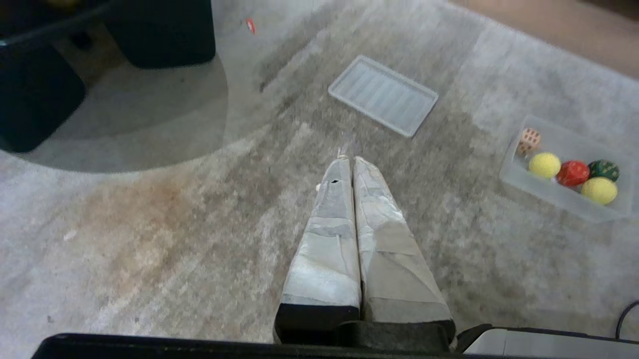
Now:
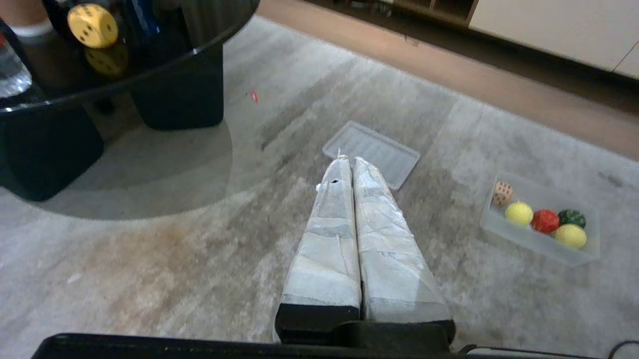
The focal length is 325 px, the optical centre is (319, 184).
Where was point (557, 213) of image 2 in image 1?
[588, 165]
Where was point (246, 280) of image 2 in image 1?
[247, 237]
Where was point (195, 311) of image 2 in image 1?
[197, 269]
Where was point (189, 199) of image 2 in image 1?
[183, 148]
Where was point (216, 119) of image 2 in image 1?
[208, 55]
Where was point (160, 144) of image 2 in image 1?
[147, 85]
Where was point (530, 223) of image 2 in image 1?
[555, 176]
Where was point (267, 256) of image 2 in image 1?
[269, 211]
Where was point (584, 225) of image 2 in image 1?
[616, 179]
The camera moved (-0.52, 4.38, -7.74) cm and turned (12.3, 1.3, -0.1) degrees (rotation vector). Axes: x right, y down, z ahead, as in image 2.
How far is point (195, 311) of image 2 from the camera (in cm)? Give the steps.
Same point in image 1: (197, 269)
Lens distortion: small
Corrected for the turn = (197, 269) rotated by (-12.3, -1.3, 0.1) degrees = (177, 350)
Disparity in y = 350 - 311 = 39 px
Pixels from centre = 350 - 184 = 166 px
Depth = (focal length * move down - pixels from centre * move ahead) / disparity = (325 * 4.38 - 166 * (-7.74)) / 39 = (1423.5 - (-1284.84)) / 39 = 2708.34 / 39 = 69.4 cm
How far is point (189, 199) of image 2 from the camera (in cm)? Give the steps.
Same point in image 1: (183, 148)
Lens distortion: small
Corrected for the turn = (183, 148) rotated by (-12.3, -1.3, 0.1) degrees = (174, 218)
Disparity in y = 218 - 199 = 19 px
Pixels from centre = 218 - 184 = 34 px
Depth = (focal length * move down - pixels from centre * move ahead) / disparity = (325 * 4.38 - 34 * (-7.74)) / 19 = (1423.5 - (-263.16)) / 19 = 1686.66 / 19 = 88.8 cm
